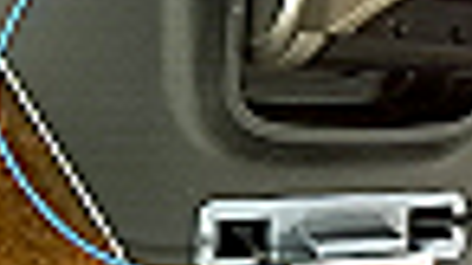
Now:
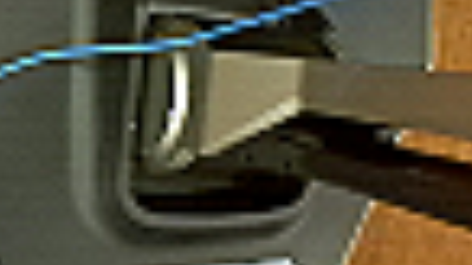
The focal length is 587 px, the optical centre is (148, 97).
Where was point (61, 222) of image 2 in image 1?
[156, 131]
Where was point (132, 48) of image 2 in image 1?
out of view
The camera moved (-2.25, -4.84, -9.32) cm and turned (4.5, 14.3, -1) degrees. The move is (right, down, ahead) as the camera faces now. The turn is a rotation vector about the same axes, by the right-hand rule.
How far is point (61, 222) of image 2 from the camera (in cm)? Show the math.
Match in image 1: (156, 131)
Lens distortion: small
Without the rotation = (156, 131) rotated by (-4.5, -14.3, 1) degrees = (5, 178)
Disparity in x = 5 - 61 = -56 px
Pixels from centre = 5 - 148 = -143 px
Depth = (focal length · move right - pixels from centre · move ahead) / disparity = (587 · (-2.25) - (-143) · (-9.32)) / (-56) = (-1320.75 - 1332.76) / (-56) = -2653.51 / (-56) = 47.4 cm
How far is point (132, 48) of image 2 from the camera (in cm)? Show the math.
Match in image 1: out of view, so can't triangulate
Estimated depth ≈ 43.1 cm
